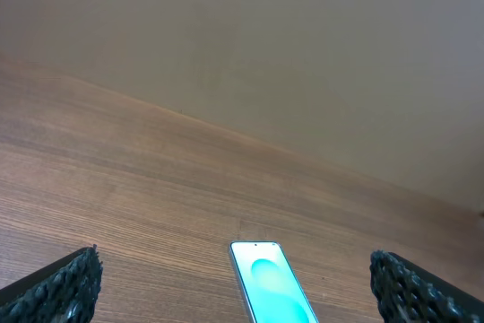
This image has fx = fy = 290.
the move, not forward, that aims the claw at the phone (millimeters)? 35 to the right, 182 down
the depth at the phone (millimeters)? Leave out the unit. 295
